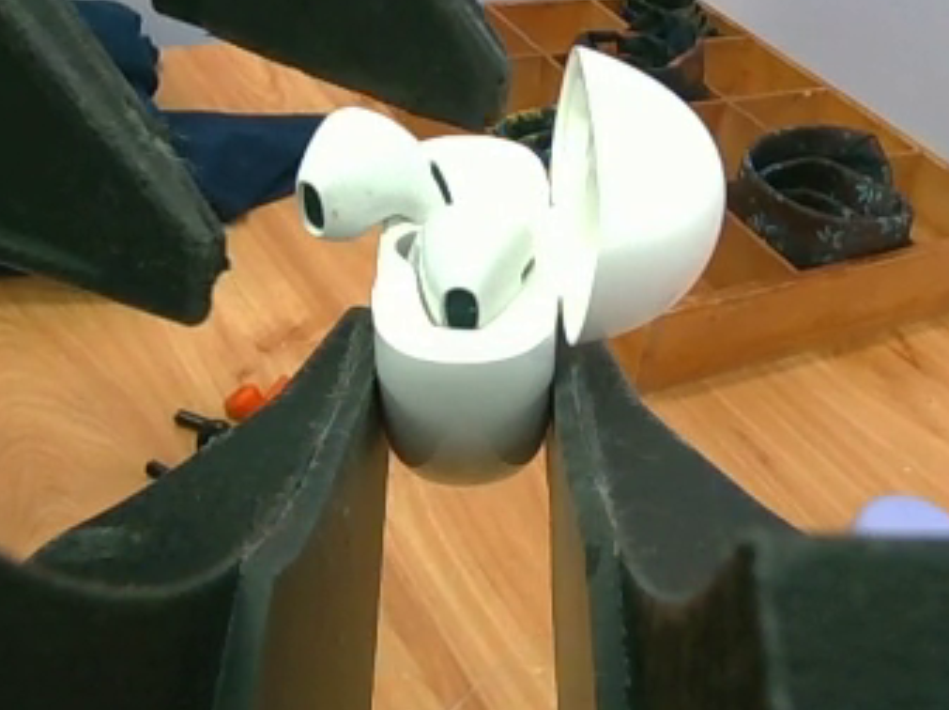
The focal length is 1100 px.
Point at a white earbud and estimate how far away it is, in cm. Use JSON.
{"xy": [370, 173], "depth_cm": 12.6}
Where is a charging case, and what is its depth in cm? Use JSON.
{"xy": [626, 201], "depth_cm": 11.3}
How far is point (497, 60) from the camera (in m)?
0.18
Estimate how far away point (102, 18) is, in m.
0.65
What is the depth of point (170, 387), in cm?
46.8
